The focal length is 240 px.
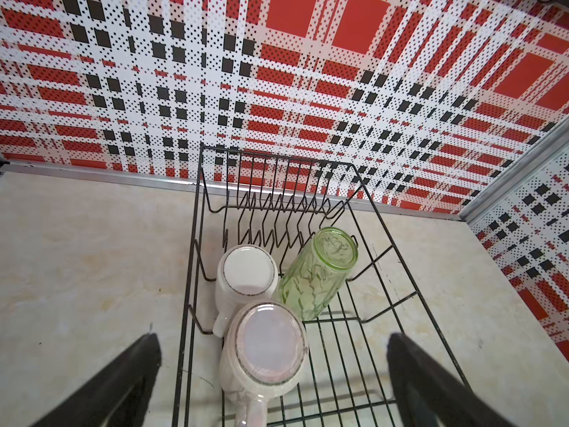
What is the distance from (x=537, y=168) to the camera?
0.632m

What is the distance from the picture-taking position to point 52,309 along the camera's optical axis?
320 mm

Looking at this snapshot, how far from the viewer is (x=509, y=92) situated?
0.512 meters

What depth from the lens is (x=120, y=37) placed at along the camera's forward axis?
1.163ft

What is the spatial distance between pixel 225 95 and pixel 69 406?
0.469m

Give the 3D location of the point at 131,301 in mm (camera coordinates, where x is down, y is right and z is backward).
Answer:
(124, -234, -354)

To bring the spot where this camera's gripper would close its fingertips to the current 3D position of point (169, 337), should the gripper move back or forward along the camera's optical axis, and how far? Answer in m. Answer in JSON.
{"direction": "forward", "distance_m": 0.246}

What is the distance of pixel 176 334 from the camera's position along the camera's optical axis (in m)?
0.345

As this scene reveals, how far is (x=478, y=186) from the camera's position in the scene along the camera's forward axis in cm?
70.9

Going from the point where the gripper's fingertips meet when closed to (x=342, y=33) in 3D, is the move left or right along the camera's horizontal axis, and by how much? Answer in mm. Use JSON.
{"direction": "right", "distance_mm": 100}

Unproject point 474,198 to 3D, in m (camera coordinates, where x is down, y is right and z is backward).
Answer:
(-0.043, 0.559, -0.737)

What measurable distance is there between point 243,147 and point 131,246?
294 mm

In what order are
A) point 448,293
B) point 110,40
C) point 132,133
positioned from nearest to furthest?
point 110,40, point 132,133, point 448,293

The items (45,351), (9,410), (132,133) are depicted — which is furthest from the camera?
(132,133)

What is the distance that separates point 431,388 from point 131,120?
557 millimetres

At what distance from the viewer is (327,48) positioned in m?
0.412

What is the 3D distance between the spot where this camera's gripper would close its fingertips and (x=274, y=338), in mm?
165

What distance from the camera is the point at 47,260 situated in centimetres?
35.4

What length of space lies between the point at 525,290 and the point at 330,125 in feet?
2.085

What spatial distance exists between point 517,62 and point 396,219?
36.4 cm

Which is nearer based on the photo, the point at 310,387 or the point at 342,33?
the point at 310,387

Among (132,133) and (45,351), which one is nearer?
(45,351)

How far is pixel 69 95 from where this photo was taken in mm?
402

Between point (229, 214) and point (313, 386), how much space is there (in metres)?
0.325

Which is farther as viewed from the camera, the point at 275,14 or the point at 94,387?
the point at 275,14

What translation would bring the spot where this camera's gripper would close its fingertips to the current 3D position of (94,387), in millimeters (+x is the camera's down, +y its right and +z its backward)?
(-5, -47, 31)

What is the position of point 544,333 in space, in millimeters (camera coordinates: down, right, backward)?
(241, 558, -547)
